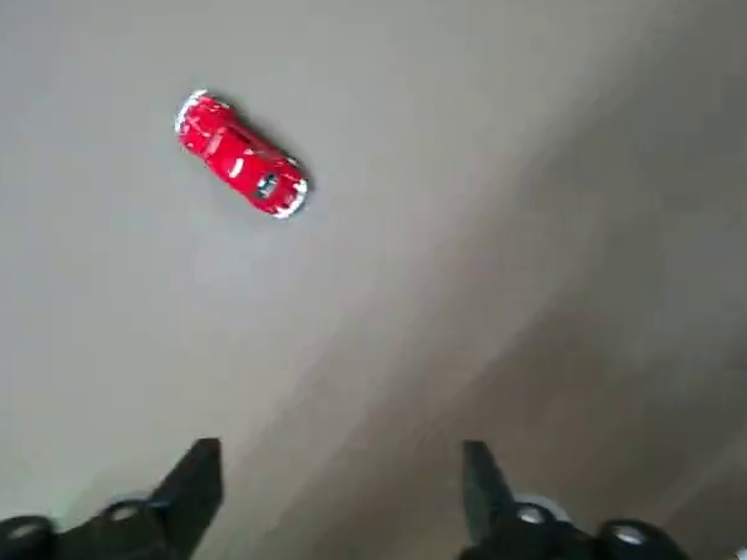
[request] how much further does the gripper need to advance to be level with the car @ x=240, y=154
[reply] Around 22.7 cm to go.
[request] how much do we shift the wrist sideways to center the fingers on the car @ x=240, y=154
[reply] It comes to 9.4 cm to the left.
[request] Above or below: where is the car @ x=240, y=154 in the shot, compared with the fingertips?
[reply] In the shot, the car @ x=240, y=154 is above the fingertips.
